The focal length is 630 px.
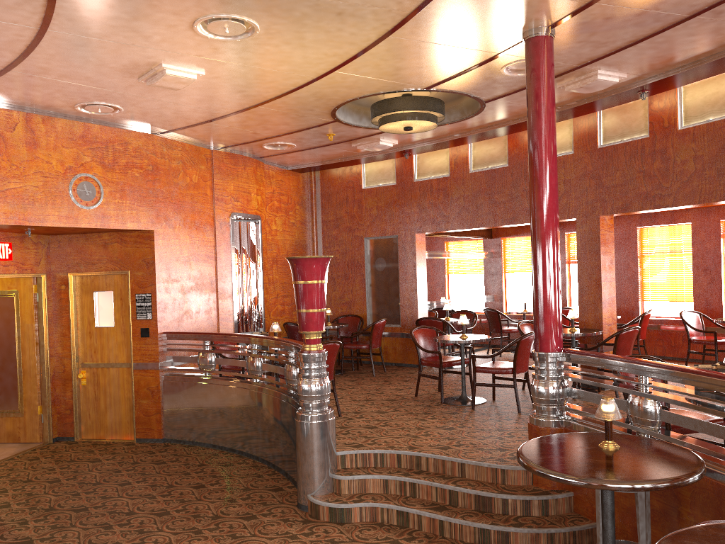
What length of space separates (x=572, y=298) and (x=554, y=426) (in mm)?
6752

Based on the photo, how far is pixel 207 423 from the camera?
697 cm

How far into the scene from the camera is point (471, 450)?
5.11m

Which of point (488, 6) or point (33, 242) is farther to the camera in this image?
point (33, 242)

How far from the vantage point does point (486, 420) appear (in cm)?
612

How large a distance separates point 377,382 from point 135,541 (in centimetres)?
439

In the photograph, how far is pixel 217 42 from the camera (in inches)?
182

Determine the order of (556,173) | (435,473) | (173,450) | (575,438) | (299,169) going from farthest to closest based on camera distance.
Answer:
(299,169) → (173,450) → (435,473) → (556,173) → (575,438)

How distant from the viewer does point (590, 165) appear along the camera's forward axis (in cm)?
744

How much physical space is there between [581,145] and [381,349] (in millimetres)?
4361

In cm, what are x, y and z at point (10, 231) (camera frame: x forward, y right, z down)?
(678, -380, -53)

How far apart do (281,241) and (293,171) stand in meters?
1.21

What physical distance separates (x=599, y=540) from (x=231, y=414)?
13.8ft

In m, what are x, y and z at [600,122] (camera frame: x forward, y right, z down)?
(7.34, 2.79, -1.85)

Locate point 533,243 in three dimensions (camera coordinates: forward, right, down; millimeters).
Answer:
(4628, 1261, -276)

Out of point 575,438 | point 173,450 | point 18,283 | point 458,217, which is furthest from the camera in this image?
point 458,217

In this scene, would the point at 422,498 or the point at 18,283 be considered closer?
the point at 422,498

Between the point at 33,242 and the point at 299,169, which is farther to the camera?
the point at 299,169

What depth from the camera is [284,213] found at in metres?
9.85

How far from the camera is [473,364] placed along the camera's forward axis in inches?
260

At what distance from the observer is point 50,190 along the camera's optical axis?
6295 millimetres

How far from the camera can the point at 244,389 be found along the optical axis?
257 inches

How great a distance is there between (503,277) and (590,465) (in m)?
9.01
